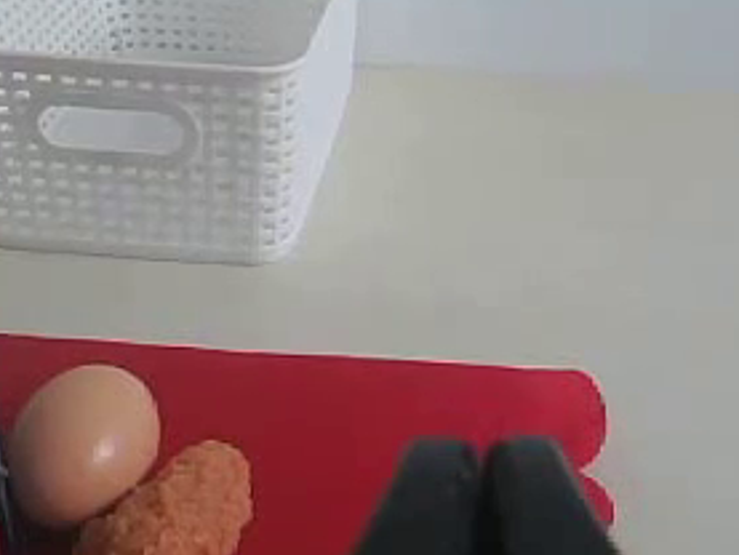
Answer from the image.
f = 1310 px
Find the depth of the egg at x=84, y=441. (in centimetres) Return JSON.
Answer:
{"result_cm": 37.4}
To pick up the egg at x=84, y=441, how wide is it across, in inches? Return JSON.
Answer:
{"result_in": 1.9}
